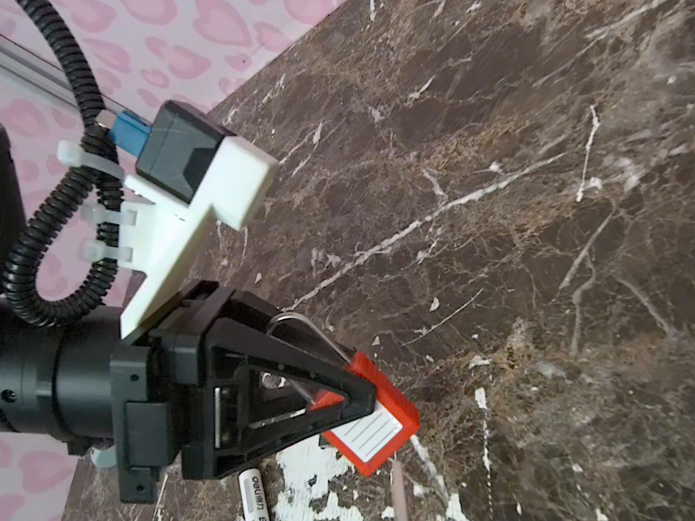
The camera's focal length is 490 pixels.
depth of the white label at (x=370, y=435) 24 cm.
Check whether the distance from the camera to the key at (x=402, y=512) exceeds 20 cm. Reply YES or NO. YES.
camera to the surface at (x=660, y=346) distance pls 20 cm.
